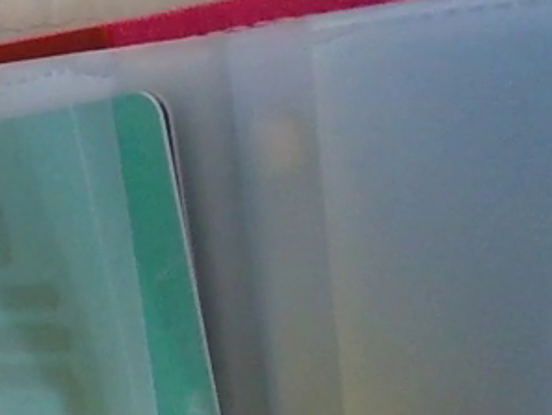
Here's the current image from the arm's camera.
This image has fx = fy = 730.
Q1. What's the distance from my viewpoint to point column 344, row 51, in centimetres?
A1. 8.0 cm.

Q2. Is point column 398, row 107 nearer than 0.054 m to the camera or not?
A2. Nope.

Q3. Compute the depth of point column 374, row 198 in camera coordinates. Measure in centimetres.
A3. 8.1 cm.

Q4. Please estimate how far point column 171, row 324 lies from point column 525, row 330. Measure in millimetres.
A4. 43 mm.

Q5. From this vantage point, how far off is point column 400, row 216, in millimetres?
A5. 80 mm.

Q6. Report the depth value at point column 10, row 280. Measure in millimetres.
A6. 106 mm.

